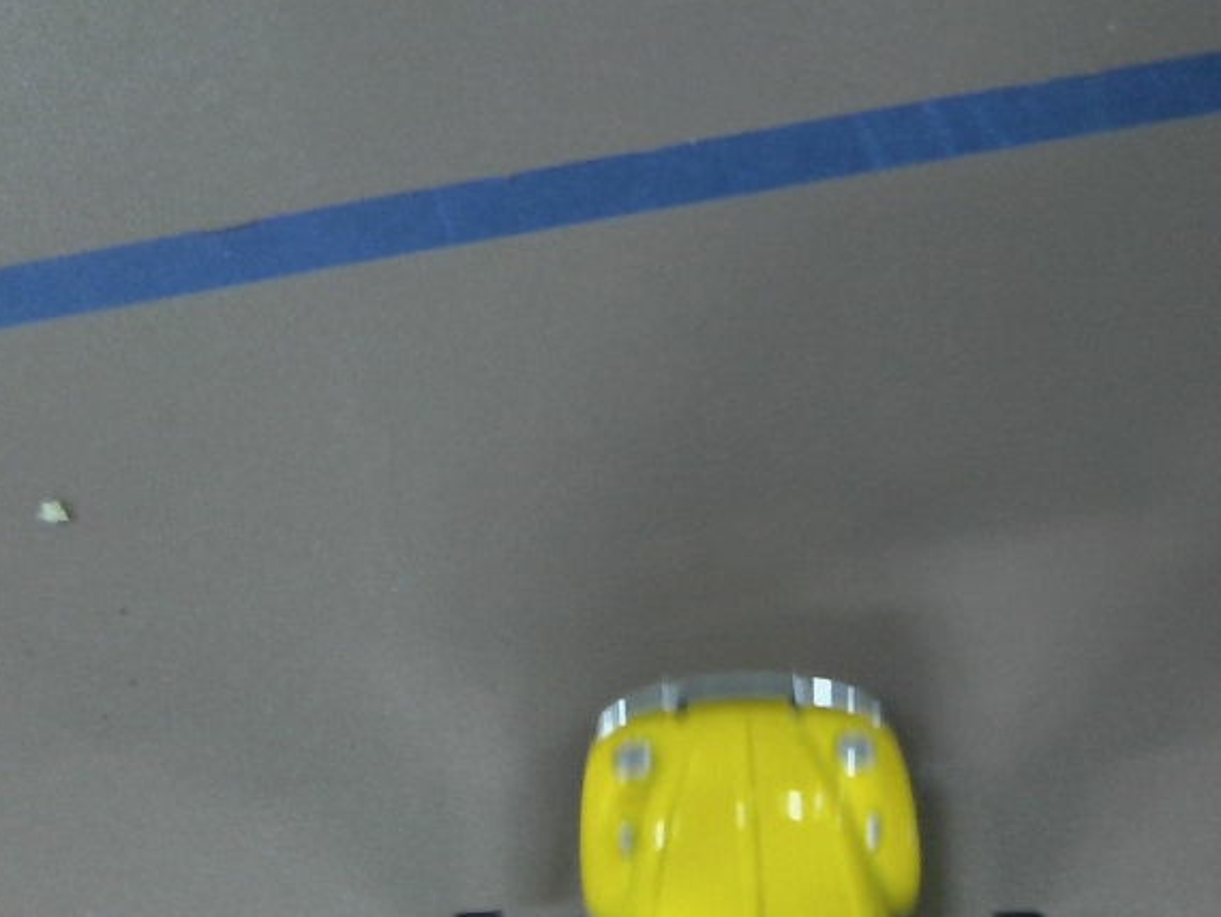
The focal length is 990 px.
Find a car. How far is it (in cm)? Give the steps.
Location: (752, 800)
Edges: (581, 794), (913, 794)
Size in pixels = 913 - 581 = 332 px
Physical size ≈ 4.8 cm
Distance from the camera = focal length · physical size / size in pixels = 990 · 4.8 / 332 = 14.3 cm
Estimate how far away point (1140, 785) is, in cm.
16.3
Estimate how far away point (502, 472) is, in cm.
16.7
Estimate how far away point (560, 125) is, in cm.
17.0
